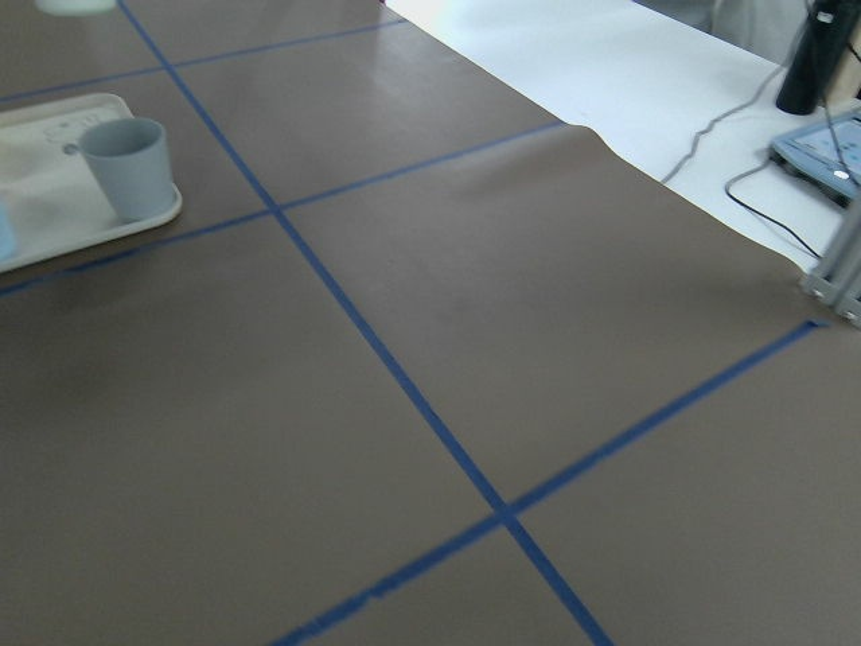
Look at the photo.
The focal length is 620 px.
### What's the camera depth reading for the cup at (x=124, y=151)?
Around 61.9 centimetres.

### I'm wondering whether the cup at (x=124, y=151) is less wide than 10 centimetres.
Yes.

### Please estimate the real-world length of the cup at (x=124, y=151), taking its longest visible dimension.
Around 9.7 centimetres.

